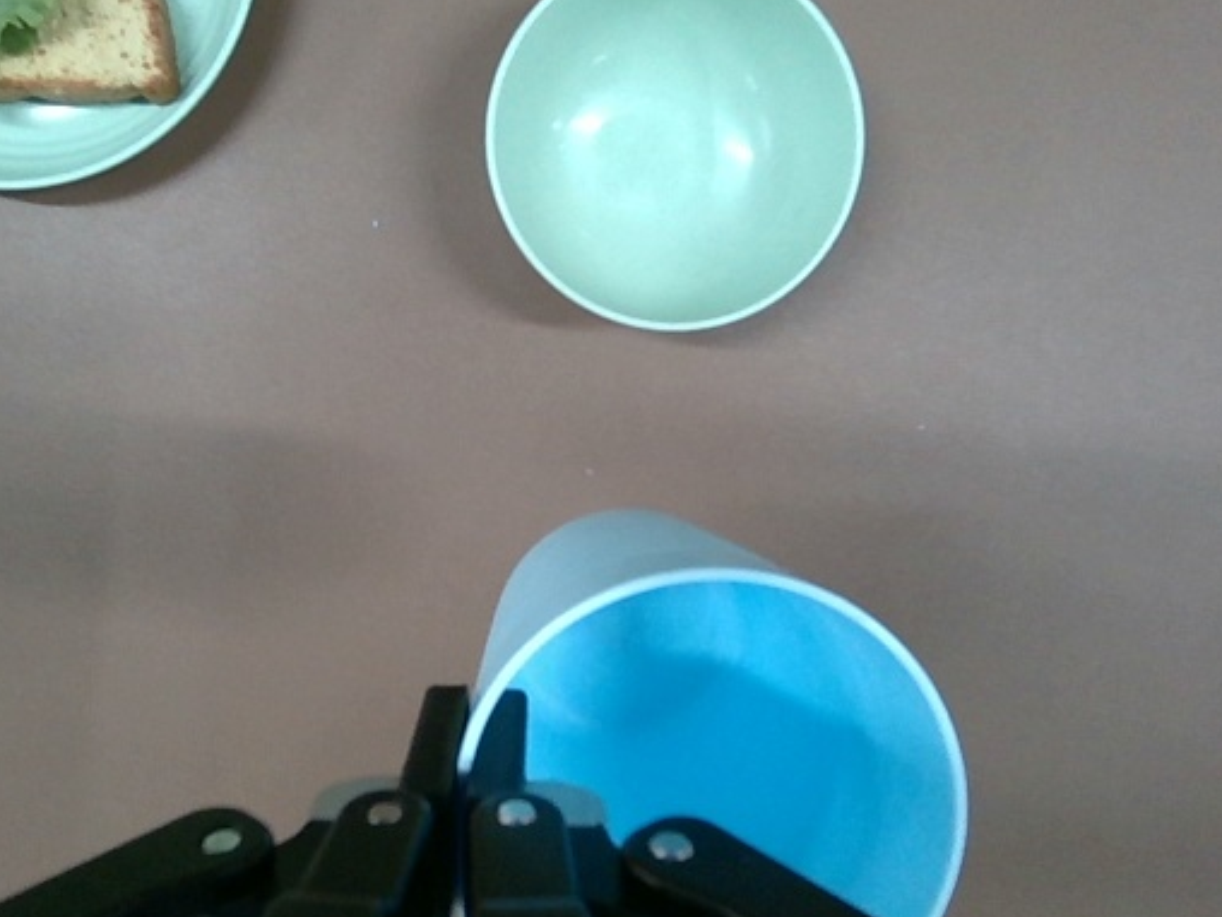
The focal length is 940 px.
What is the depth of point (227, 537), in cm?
39.3
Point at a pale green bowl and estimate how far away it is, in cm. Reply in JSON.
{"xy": [677, 126], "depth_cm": 37.5}
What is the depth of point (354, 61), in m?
0.37
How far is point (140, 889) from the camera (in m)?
0.10
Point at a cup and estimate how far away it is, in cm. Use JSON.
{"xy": [703, 684], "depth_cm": 20.6}
